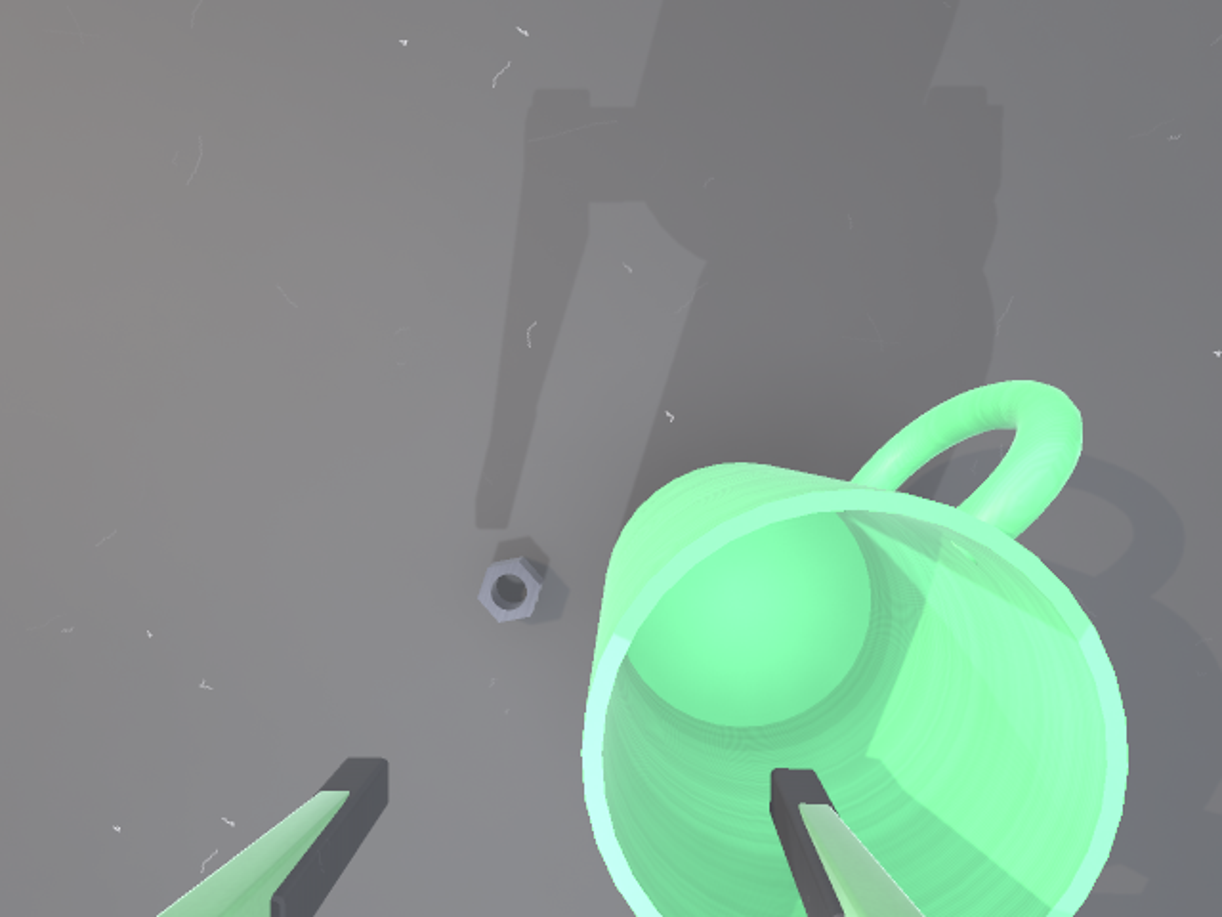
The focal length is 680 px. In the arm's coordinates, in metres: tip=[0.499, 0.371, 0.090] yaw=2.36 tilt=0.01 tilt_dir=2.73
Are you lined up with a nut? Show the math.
Nut: at (503, 606)
Going straight down, the gripper lands at: (594, 673)
Gap right in the picture ≈ -0.025 m
Gap up in the picture ≈ 0.021 m
Picture right, in the arm's axes = (cos(yaw), sin(yaw)) = (cos(2.36), sin(2.36)) = (-0.710, 0.704)
Picture up, in the arm's axes = (-sin(yaw), cos(yaw)) = (-0.704, -0.710)
Move = gap right · picture right + gap up · picture up = -0.025 · (-0.710, 0.704) + 0.021 · (-0.704, -0.710) = (0.003, -0.033) m
Goal = tip + move = (0.499, 0.371) + (0.003, -0.033) = (0.502, 0.338) m
Length of the move = √(0.003² + (-0.033)²) = 0.033 m
Lined up (within 0.02 m)? 0.033 ≥ 0.02, so no
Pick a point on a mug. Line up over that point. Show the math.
Mug: at (856, 681)
Going straight down, the gripper lands at: (594, 673)
Gap right in the picture ≈ 0.074 m
Gap up in the picture ≈ 0.003 m
Picture right, in the arm's axes = (cos(yaw), sin(yaw)) = (cos(2.36), sin(2.36)) = (-0.710, 0.704)
Picture up, in the arm's axes = (-sin(yaw), cos(yaw)) = (-0.704, -0.710)
Move = gap right · picture right + gap up · picture up = 0.074 · (-0.710, 0.704) + 0.003 · (-0.704, -0.710) = (-0.055, 0.050) m
Goal = tip + move = (0.499, 0.371) + (-0.055, 0.050) = (0.444, 0.421) m
Length of the move = √((-0.055)² + 0.050²) = 0.074 m
Lined up before moving (within 0.02 m)? 0.074 ≥ 0.02, so no
